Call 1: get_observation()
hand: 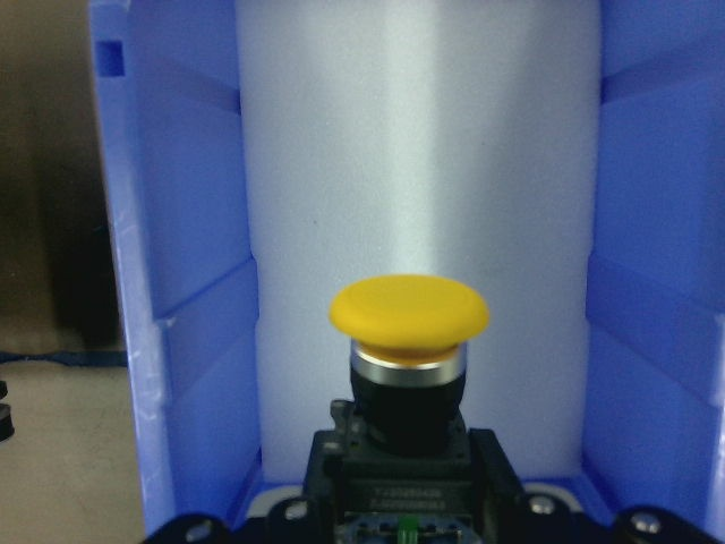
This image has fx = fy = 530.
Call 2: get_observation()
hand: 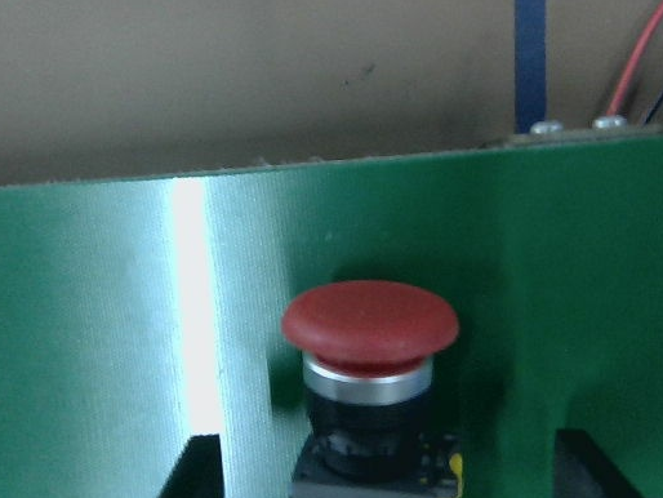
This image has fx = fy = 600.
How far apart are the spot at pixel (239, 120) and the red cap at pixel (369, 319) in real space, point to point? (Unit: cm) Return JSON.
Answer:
{"value_cm": 12}
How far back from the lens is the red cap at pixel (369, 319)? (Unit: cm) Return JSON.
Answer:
{"value_cm": 14}
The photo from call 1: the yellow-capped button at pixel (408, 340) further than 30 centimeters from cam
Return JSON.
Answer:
{"value": false}
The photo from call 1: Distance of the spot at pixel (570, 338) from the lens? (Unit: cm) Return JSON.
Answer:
{"value_cm": 27}
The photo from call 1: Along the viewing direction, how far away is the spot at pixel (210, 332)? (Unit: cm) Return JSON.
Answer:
{"value_cm": 22}
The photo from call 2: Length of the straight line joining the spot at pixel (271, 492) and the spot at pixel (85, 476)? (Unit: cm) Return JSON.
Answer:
{"value_cm": 6}
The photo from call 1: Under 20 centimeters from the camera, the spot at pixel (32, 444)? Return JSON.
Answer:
{"value": false}
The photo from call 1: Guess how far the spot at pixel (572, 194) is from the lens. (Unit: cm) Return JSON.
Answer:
{"value_cm": 26}
